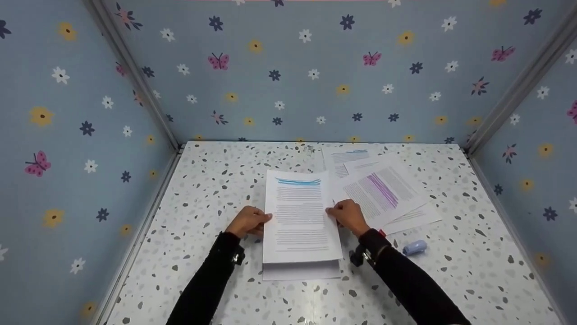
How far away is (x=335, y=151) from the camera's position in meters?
0.933

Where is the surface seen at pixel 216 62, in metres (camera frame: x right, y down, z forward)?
(-0.243, -0.319, 0.734)

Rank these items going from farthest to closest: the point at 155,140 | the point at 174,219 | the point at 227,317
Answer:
1. the point at 155,140
2. the point at 174,219
3. the point at 227,317

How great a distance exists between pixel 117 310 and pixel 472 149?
1.273 meters

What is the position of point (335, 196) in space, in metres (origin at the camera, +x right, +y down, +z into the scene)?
(0.136, 0.105, 0.795)

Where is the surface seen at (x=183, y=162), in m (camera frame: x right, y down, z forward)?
(-0.430, -0.010, 0.912)

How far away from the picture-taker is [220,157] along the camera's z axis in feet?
3.016

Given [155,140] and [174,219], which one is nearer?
[174,219]

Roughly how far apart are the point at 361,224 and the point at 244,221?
29.8 cm

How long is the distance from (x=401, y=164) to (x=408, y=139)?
0.433 ft

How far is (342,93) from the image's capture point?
2.620 feet

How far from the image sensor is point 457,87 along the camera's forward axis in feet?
2.531

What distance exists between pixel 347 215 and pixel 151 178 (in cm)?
70.4

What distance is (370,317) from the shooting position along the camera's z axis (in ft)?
1.895

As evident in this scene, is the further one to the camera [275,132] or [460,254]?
[275,132]

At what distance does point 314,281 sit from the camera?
2.079 feet

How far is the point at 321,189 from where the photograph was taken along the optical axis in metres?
0.771

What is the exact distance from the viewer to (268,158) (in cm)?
91.7

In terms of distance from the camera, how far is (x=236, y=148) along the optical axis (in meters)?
0.951

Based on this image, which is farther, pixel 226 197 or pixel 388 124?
pixel 388 124

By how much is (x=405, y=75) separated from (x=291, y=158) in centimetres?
47.0

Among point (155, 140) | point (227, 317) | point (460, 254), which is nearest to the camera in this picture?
point (227, 317)

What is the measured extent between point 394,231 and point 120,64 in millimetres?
959
